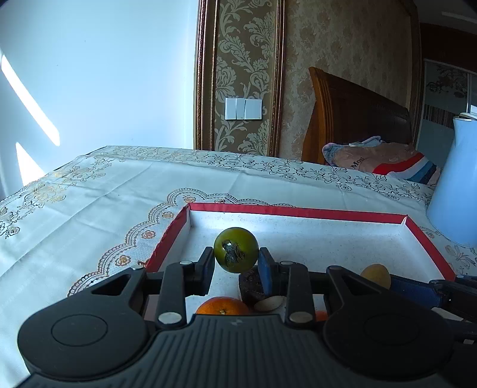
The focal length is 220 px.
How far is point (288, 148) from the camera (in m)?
1.15
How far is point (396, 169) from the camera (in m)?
0.95
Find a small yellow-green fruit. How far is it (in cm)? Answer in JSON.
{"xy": [375, 272], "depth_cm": 13.7}
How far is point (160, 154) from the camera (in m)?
0.56
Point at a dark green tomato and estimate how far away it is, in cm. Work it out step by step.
Pixel: (235, 247)
Edge pixels: (236, 227), (236, 272)
Apparent size = 272 - 227 = 45 px
Real size: about 3.1 cm
Distance from the camera = focal length * real size / apparent size = 220 * 3.1 / 45 = 15.2 cm
